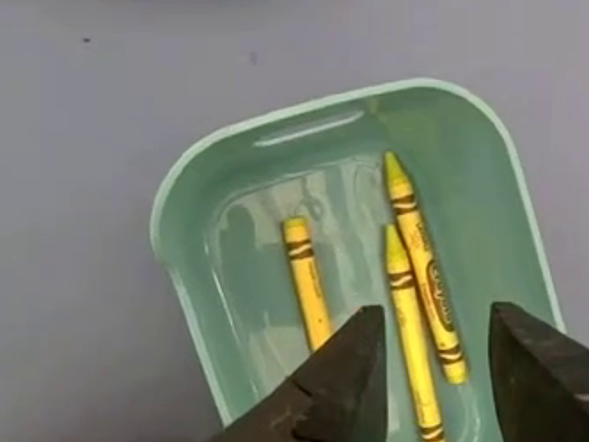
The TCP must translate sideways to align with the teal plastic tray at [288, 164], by 1.7in left.
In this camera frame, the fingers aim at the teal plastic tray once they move up.
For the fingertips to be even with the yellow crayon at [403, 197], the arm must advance 4.2in.
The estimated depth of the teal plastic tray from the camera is 7.9in.
